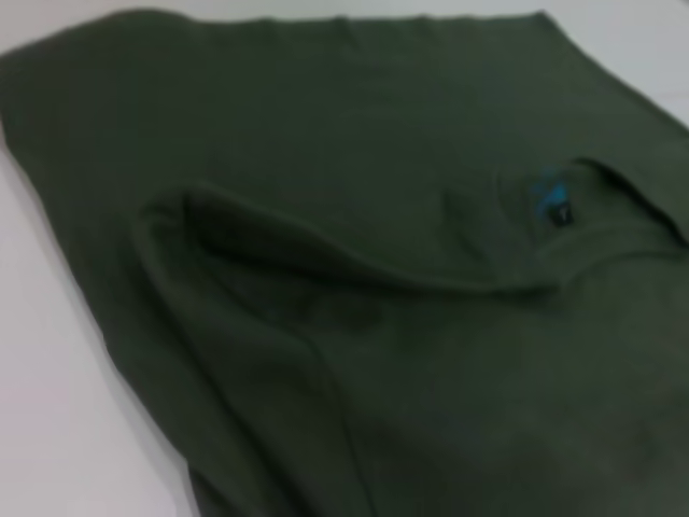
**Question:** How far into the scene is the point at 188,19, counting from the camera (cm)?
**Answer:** 44.8 centimeters

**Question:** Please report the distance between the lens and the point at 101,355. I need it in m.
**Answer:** 0.253 meters

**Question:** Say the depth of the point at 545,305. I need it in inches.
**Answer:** 13.9 inches

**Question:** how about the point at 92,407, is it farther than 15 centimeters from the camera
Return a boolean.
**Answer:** true

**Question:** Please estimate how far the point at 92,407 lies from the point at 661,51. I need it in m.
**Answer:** 0.680 meters

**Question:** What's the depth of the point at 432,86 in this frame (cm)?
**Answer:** 48.7 centimeters

